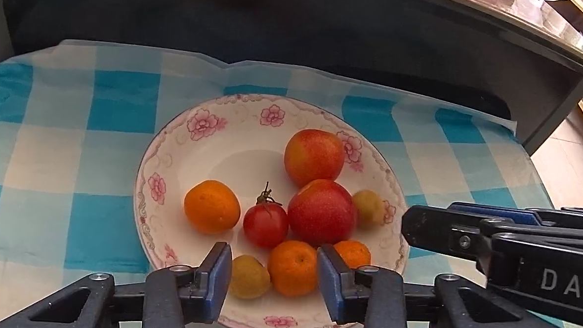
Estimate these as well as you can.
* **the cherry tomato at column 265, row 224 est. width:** 3 cm
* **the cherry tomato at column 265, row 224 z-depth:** 23 cm
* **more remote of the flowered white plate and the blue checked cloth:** the flowered white plate
